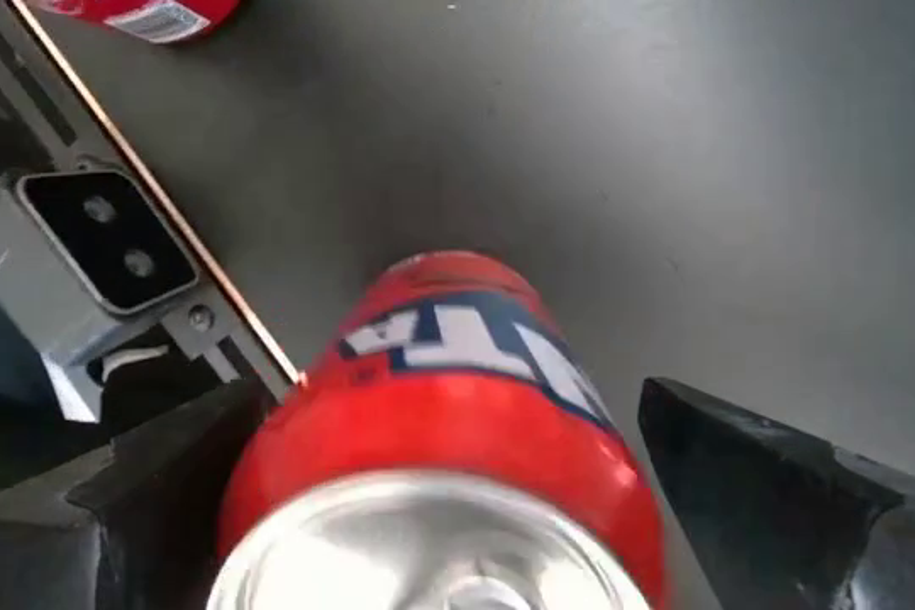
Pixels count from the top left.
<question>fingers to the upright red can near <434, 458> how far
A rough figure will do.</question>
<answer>Around 0.06 metres to the upright red can near <434, 458>.</answer>
